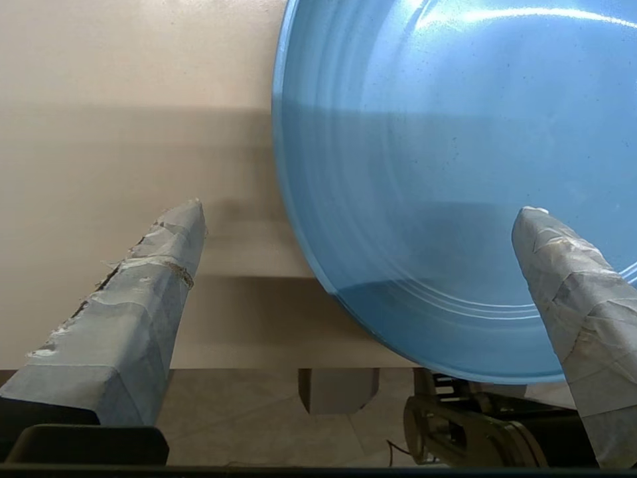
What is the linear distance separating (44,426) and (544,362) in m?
0.167

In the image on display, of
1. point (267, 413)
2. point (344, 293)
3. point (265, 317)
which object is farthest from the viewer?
point (267, 413)

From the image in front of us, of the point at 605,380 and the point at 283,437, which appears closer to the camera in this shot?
the point at 605,380

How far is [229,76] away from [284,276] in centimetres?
7.6

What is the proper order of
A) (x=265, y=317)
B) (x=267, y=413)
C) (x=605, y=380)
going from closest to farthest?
(x=605, y=380) < (x=265, y=317) < (x=267, y=413)

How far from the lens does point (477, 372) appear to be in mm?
160

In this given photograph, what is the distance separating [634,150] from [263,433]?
1.360 meters

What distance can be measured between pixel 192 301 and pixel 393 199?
0.286 ft

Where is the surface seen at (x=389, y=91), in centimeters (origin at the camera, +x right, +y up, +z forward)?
(2.4, 5.0, 14.6)

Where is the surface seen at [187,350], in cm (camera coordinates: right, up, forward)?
(-5.4, -4.6, 17.7)

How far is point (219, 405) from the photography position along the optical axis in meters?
1.294

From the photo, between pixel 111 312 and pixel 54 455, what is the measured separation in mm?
35

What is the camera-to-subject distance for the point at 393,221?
0.157 meters

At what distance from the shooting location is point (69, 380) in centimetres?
7.9

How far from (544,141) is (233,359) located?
5.92 inches

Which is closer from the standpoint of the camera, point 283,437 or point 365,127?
point 365,127

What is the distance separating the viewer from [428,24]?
0.462 feet

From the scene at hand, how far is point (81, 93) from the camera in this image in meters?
0.140

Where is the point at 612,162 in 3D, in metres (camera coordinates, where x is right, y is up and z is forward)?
(0.114, 0.030, 0.164)

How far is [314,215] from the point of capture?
0.143 meters

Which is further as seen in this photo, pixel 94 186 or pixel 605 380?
pixel 94 186

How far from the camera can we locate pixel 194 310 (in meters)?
0.171

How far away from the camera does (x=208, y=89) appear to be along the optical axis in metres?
0.143
